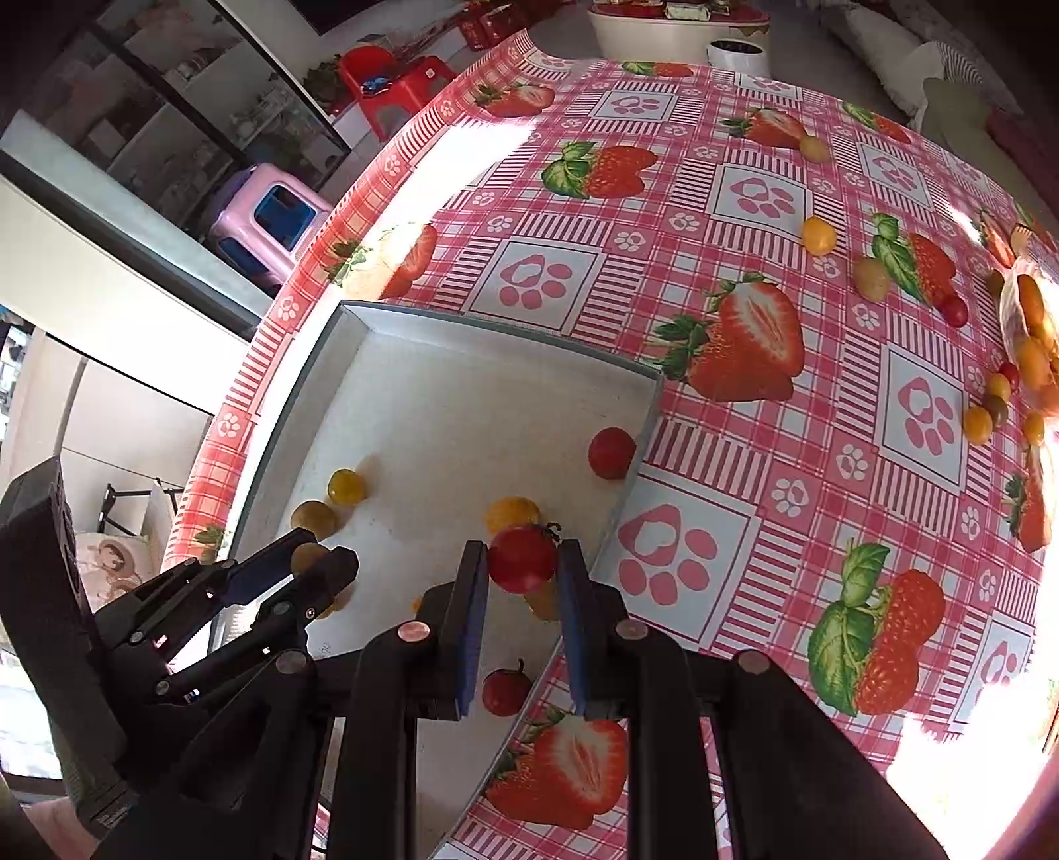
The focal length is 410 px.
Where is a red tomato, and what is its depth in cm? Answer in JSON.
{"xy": [523, 556], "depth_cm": 11.7}
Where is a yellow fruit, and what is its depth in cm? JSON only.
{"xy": [818, 234], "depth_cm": 16.8}
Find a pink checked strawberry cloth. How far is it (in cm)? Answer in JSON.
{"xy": [766, 515], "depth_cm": 16.2}
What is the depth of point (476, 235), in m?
0.268
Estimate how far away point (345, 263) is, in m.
0.272
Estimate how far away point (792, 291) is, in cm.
18.3
